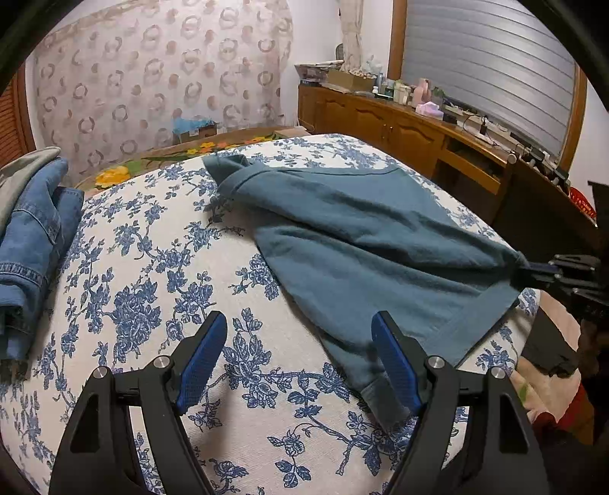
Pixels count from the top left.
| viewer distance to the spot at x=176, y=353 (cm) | 7.7 |
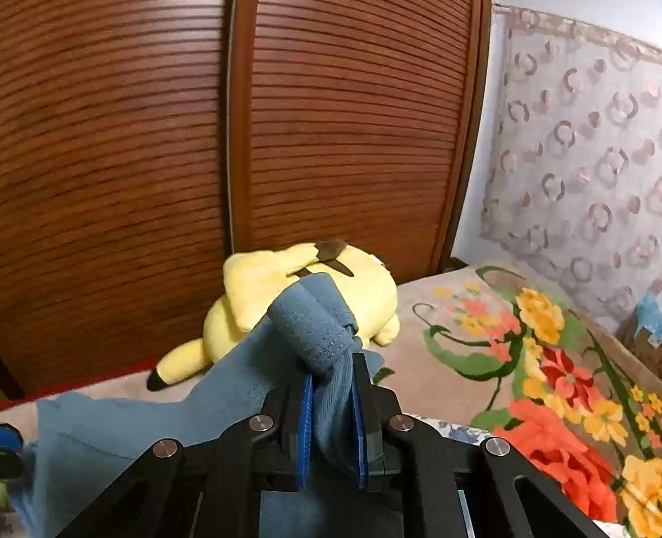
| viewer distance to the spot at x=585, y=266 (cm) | 135.3 |
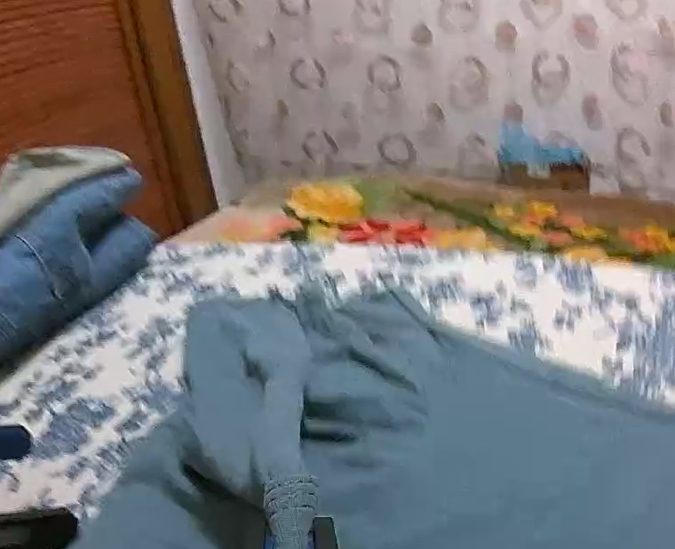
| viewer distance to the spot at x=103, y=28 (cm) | 122.8 |
